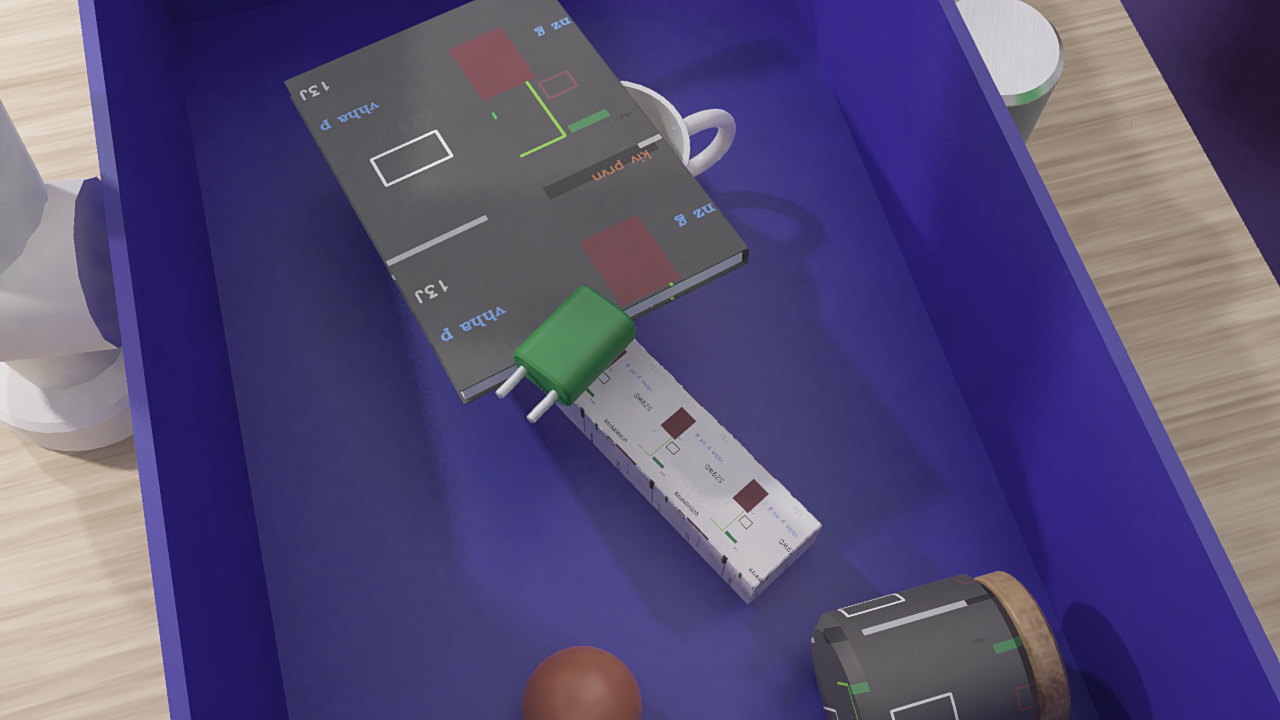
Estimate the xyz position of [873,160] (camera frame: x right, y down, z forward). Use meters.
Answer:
(0.138, -0.117, 0.740)

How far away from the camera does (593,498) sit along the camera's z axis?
668 mm

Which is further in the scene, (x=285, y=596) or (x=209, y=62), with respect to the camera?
(x=209, y=62)

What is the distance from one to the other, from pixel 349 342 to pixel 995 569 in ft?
1.217

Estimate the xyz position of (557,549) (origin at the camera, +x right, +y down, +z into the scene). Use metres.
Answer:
(-0.043, 0.099, 0.656)

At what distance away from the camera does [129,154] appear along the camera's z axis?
585mm

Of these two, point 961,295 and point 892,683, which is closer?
point 892,683

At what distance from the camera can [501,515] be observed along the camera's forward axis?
66.3cm

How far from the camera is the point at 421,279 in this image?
607mm

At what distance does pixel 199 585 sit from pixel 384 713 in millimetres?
144

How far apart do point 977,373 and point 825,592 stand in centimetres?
14.1

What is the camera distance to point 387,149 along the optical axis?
2.138 feet

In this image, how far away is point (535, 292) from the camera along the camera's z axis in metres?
0.599

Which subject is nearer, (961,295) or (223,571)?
(223,571)

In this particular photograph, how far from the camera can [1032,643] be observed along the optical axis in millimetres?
556

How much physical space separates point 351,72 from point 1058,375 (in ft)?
1.309

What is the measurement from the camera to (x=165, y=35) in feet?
2.485
